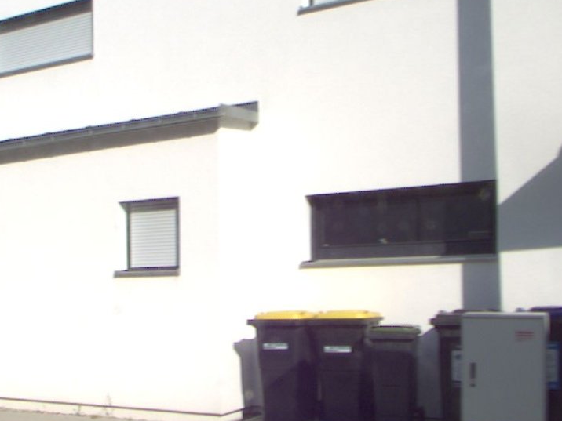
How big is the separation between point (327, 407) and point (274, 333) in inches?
33.3

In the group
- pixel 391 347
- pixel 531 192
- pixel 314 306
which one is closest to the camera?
pixel 391 347

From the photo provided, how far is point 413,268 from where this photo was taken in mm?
7771

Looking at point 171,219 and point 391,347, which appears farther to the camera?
point 171,219

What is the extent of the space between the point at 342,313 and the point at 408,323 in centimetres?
79

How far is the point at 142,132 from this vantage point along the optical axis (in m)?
8.40

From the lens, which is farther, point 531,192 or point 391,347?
point 531,192

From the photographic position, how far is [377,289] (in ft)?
25.8

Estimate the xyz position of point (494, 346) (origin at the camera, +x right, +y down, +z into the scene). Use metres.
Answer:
(1.64, 1.02, 6.09)

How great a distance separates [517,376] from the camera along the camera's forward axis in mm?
5992

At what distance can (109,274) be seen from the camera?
844 centimetres

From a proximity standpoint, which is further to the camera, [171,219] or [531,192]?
[171,219]

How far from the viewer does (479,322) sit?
6155mm

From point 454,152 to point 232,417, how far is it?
3.36 metres

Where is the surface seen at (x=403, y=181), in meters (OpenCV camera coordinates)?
(1.18, -0.26, 7.86)

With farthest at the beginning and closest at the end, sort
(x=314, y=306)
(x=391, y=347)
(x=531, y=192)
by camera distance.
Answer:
(x=314, y=306)
(x=531, y=192)
(x=391, y=347)

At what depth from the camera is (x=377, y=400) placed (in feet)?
23.7

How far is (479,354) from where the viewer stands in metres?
6.12

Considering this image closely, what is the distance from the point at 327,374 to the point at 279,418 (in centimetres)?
64

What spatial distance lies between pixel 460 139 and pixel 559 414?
104 inches

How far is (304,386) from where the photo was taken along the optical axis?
7.42 meters

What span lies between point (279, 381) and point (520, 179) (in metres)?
2.85

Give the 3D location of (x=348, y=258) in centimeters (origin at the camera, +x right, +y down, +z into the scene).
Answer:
(70, 49, 822)
